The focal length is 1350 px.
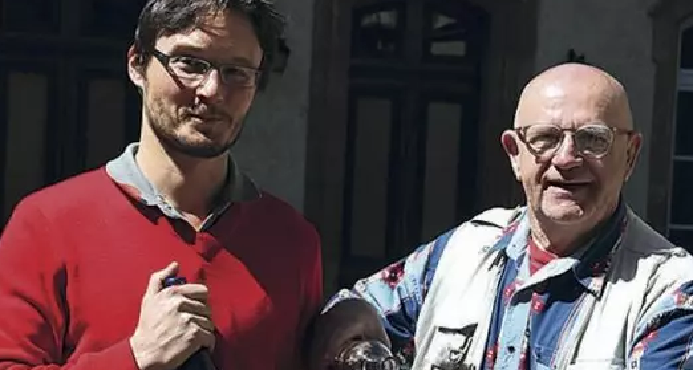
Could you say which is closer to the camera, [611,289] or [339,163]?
[611,289]

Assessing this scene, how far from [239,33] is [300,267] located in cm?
43

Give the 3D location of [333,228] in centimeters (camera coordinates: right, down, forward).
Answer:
(-9, 32, 973)

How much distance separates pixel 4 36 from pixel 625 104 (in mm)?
7701

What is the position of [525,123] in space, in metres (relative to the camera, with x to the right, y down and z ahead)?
(0.32, -0.11, 2.38)

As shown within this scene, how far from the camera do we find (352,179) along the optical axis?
10.0 metres

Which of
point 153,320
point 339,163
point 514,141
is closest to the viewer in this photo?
point 153,320

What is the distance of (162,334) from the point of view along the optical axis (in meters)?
2.00

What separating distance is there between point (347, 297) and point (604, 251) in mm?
491

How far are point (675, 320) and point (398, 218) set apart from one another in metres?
7.86

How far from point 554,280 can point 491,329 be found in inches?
6.1

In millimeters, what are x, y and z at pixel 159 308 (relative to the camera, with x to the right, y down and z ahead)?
(-277, 183, 2006)

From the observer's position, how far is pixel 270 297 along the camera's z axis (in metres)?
2.27

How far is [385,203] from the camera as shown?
10112 millimetres

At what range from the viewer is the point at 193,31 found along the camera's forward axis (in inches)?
85.9

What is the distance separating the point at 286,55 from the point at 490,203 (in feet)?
6.23

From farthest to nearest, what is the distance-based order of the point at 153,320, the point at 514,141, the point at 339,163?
the point at 339,163, the point at 514,141, the point at 153,320

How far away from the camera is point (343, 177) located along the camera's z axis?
9.79 metres

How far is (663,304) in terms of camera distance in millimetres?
2233

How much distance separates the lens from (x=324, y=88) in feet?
31.6

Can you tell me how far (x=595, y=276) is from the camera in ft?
7.72

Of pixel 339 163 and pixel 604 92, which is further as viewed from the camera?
pixel 339 163
